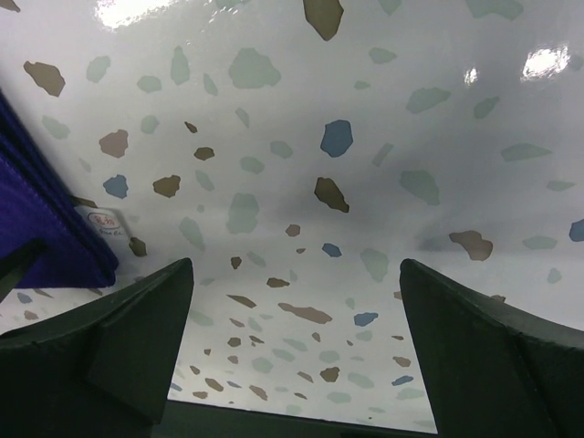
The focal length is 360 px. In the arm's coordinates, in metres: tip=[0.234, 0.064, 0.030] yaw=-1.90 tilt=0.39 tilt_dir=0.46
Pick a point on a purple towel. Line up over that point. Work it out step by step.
Purple towel: pixel (37, 209)
Going straight down, the gripper lands at: (311, 232)
Offset right in the picture ≈ -0.151 m
Offset up in the picture ≈ -0.004 m
Picture right, in the arm's axes = (cos(yaw), sin(yaw)) = (cos(-1.90), sin(-1.90)) = (-0.323, -0.946)
Picture up, in the arm's axes = (-sin(yaw), cos(yaw)) = (0.946, -0.323)
Move = offset right × picture right + offset up × picture up = -0.151 × (-0.323, -0.946) + (-0.004) × (0.946, -0.323) = (0.045, 0.144) m
Goal = tip + move = (0.234, 0.064) + (0.045, 0.144) = (0.279, 0.208) m
Distance to move = √(0.045² + 0.144²) = 0.151 m
Lined up before moving (within 0.02 m)? 0.151 ≥ 0.02, so no
